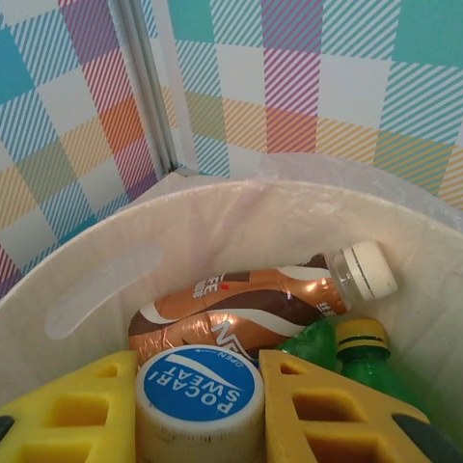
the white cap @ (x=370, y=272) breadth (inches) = 0.8
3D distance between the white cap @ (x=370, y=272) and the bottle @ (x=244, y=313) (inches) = 2.8
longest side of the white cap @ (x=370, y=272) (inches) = 1.2
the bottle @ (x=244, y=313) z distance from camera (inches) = 8.5
